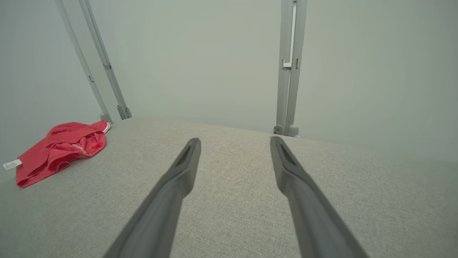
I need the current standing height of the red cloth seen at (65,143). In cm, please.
It stands 3.6 centimeters high.
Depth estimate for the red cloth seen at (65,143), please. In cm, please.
It's roughly 42.6 centimeters from the lens.
